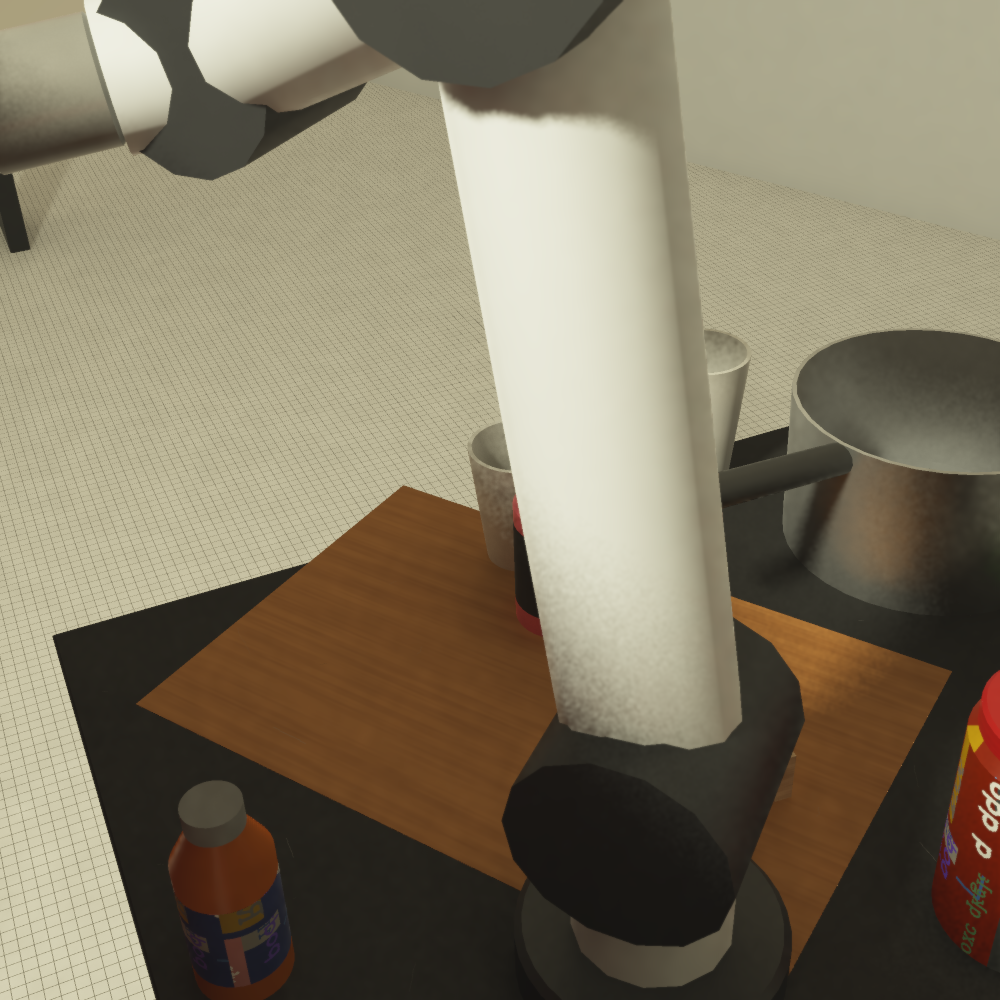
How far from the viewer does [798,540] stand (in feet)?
3.15

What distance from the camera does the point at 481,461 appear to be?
96.1cm

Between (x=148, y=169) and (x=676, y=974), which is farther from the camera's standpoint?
(x=148, y=169)

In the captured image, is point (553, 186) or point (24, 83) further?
point (24, 83)

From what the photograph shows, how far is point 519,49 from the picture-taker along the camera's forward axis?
0.40 meters

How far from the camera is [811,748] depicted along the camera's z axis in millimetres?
813

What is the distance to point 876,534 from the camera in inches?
35.17

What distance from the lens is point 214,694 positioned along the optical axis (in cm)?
87.0

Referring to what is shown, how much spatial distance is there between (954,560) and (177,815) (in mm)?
513

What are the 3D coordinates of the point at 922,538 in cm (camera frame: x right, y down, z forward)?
(27.4, 2.5, 88.0)

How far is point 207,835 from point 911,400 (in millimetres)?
653

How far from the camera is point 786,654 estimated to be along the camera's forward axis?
88.5 centimetres

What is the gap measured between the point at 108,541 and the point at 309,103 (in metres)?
2.12

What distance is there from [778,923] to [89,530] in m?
2.23

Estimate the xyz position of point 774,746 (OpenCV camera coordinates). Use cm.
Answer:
(12.0, 10.8, 59.4)

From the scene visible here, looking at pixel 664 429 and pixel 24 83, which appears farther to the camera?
pixel 24 83

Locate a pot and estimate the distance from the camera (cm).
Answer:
(882, 503), 87.8 cm

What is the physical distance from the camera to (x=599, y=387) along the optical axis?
0.47 meters
